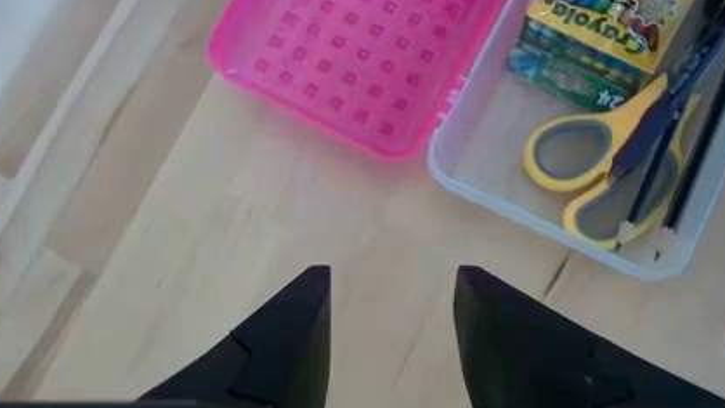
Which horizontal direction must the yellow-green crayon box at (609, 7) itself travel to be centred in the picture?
left

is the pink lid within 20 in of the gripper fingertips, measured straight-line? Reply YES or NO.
YES

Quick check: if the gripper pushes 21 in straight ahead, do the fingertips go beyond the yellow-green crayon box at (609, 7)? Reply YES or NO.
YES

